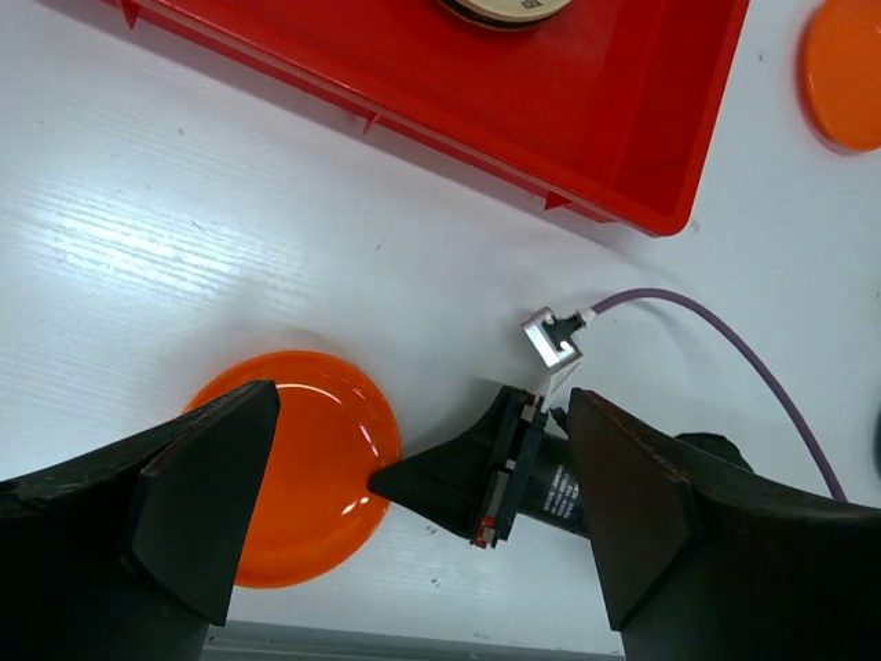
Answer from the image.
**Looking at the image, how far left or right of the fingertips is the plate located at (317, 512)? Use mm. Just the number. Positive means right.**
-78

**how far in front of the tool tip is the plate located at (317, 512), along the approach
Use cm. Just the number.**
5.7

